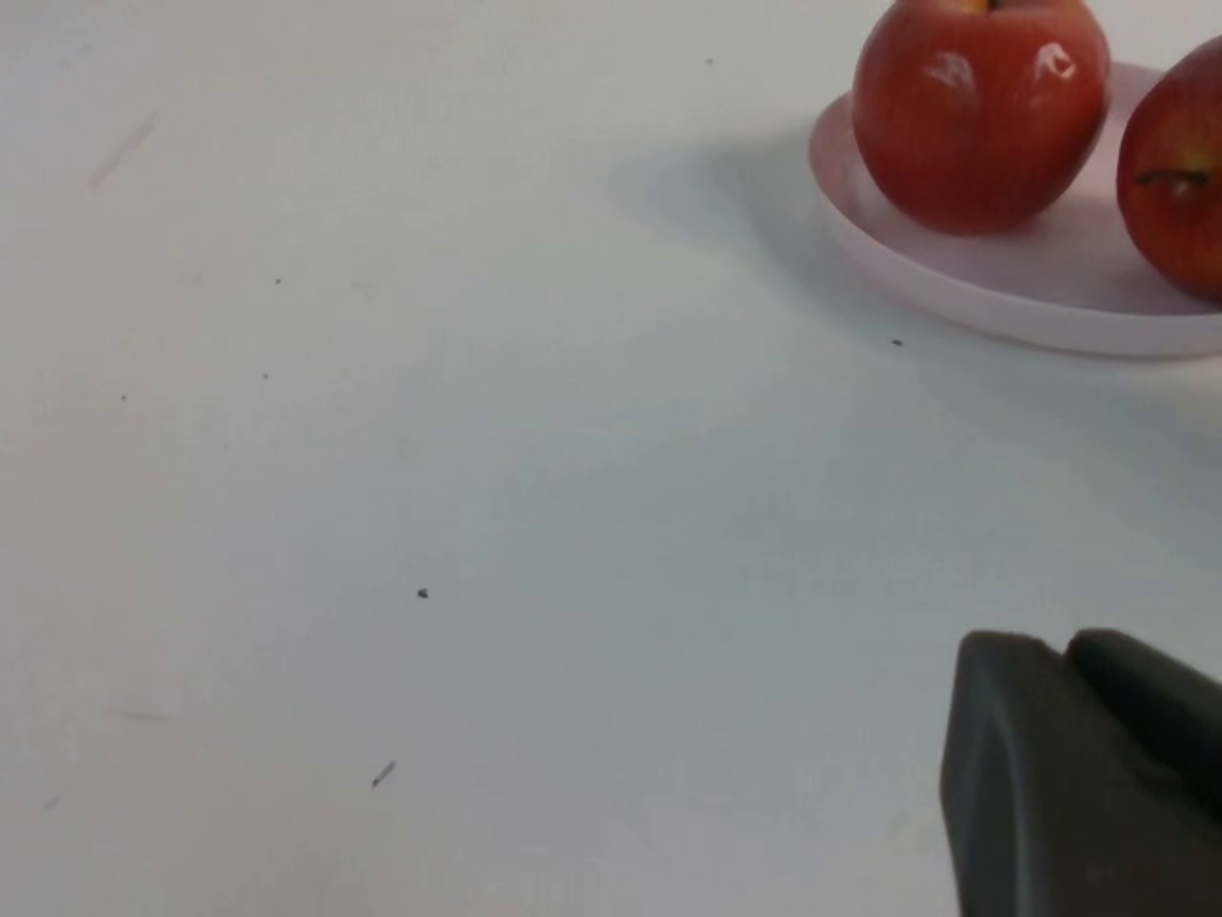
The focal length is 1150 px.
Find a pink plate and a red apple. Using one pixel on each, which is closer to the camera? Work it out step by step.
Pink plate: pixel (1062, 281), depth ≈ 37.2 cm
Red apple: pixel (1169, 176), depth ≈ 33.3 cm
Compare the depths: 33.3 < 37.2
Closer to the camera: red apple
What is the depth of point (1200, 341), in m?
0.331
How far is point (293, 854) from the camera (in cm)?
23.2
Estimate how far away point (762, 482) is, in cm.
30.8
